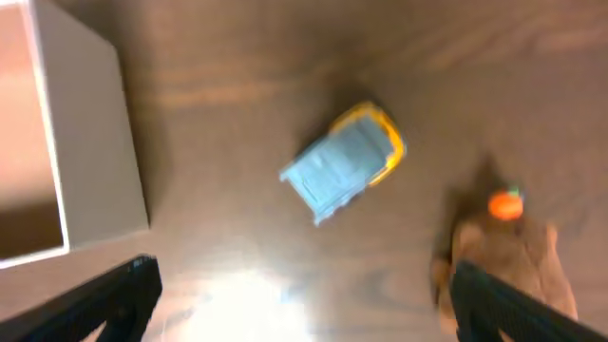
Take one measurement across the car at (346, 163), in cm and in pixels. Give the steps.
Physical size ≈ 4.7 cm
Opposite edges: (325, 136), (365, 187)
Apparent size = √((365 − 325)² + (187 − 136)²) = 65 px
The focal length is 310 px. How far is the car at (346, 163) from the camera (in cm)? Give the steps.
Depth = focal length × physical size / apparent size = 310 × 4.7 / 65 = 22.4 cm
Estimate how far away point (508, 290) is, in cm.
7.3
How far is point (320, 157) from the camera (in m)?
0.230
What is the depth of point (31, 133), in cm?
30.6
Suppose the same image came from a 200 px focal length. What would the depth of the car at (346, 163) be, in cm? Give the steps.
Depth = focal length × physical size / apparent size = 200 × 4.7 / 65 = 14.5 cm
